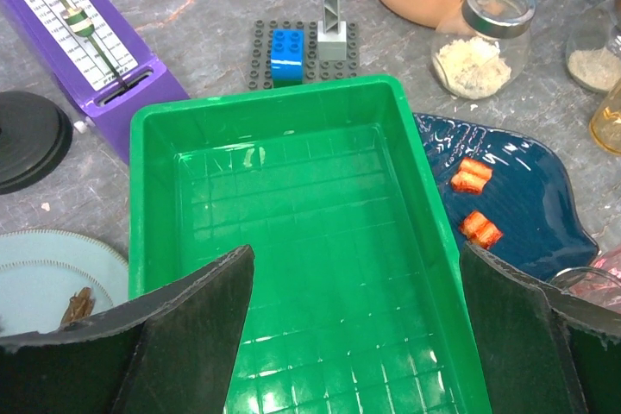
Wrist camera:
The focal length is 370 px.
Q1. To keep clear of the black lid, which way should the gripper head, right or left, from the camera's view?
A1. right

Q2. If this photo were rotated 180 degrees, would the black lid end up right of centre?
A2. yes

